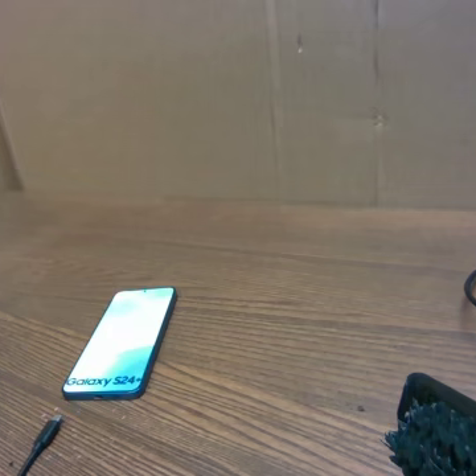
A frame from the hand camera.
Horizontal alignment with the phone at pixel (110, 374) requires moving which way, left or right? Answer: left
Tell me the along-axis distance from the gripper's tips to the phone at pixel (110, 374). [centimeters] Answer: 22.0 centimeters
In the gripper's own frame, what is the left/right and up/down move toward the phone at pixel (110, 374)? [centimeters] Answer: 7.4 centimeters to the left / 19.7 centimeters down
